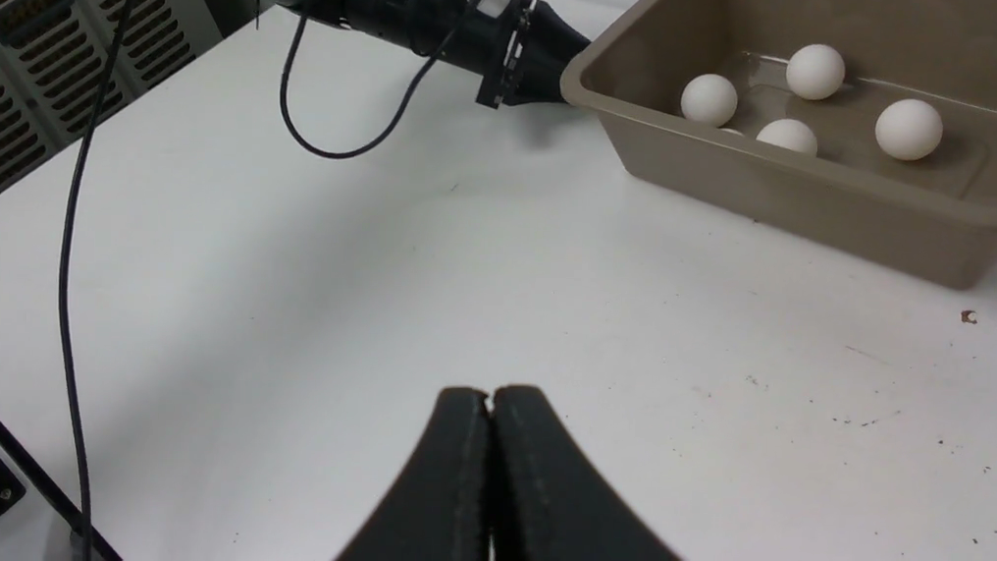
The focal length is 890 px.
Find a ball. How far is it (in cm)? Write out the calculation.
Position in the image: (817, 66)
Edge pixels: (815, 44), (815, 99)
Span in the image = 99 − 44 = 55 px
True span ≈ 3.9 cm
Distance = focal length × true span ÷ span in the image = 890 × 3.9 ÷ 55 = 63.1 cm
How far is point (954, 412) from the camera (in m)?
0.472
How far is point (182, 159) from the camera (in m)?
0.822
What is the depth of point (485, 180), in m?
0.699
